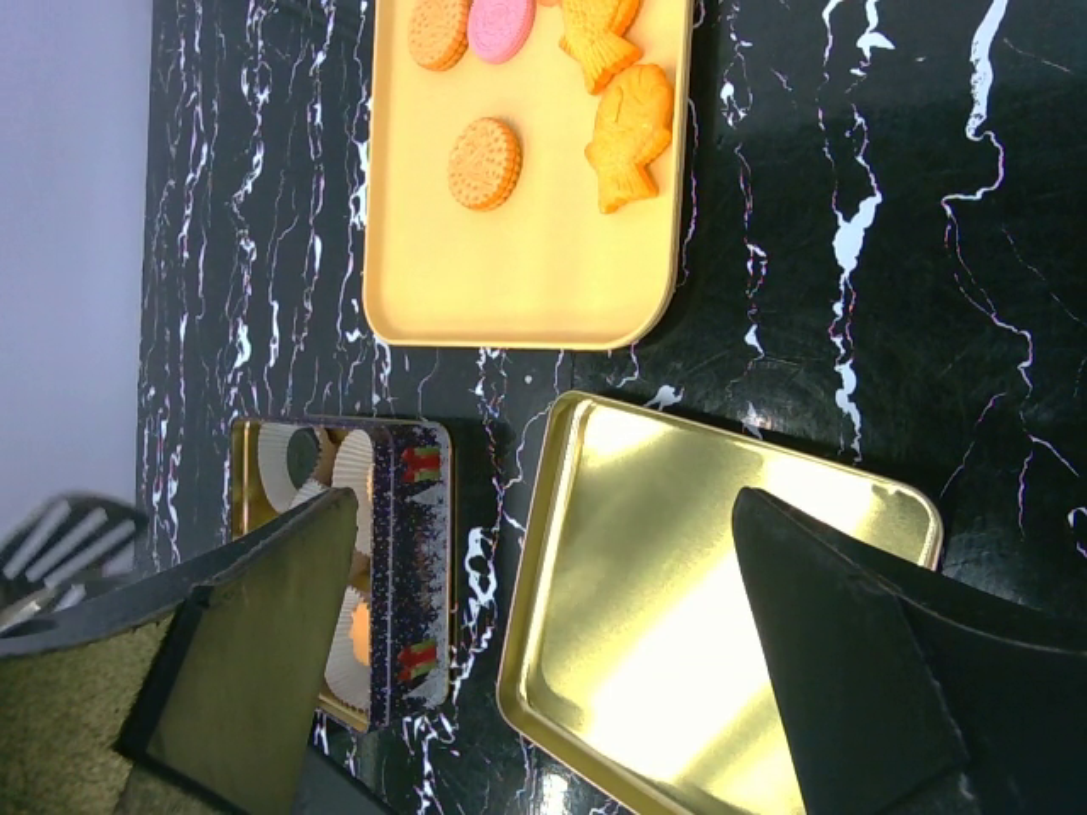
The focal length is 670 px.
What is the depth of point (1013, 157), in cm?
21.5
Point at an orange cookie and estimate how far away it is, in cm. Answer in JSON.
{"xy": [484, 160], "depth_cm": 35.2}
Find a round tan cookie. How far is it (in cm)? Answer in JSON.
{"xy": [447, 38], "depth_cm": 37.0}
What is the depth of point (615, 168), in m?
0.296
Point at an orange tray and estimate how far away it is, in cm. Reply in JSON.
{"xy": [534, 272], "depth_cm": 34.5}
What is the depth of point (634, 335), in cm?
29.2
